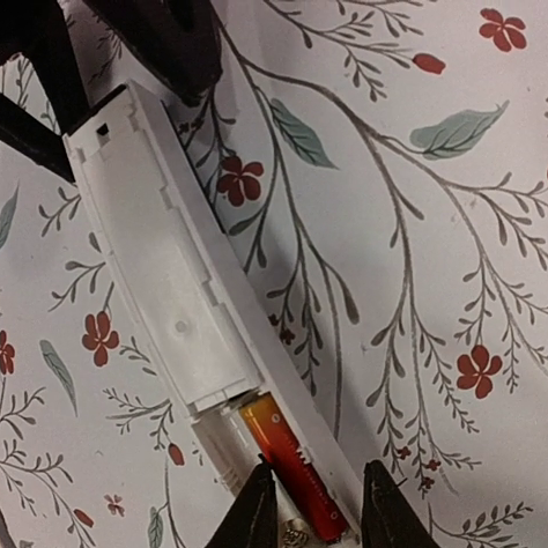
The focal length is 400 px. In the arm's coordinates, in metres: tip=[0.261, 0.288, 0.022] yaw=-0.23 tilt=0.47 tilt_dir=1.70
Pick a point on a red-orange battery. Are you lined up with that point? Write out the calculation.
Red-orange battery: pixel (279, 444)
Going straight down, the gripper lands at: (317, 476)
Offset right in the picture ≈ -0.008 m
Offset up in the picture ≈ 0.012 m
Picture right, in the arm's axes = (cos(yaw), sin(yaw)) = (cos(-0.23), sin(-0.23)) = (0.974, -0.228)
Picture up, in the arm's axes = (-sin(yaw), cos(yaw)) = (0.228, 0.974)
Move = offset right * picture right + offset up * picture up = -0.008 * (0.974, -0.228) + 0.012 * (0.228, 0.974) = (-0.005, 0.014) m
New position = tip + move = (0.261, 0.288) + (-0.005, 0.014) = (0.256, 0.302) m
Distance to move = sqrt((-0.005)^2 + 0.014^2) = 0.015 m
Lined up (within 0.02 m)? 0.015 < 0.02, so yes
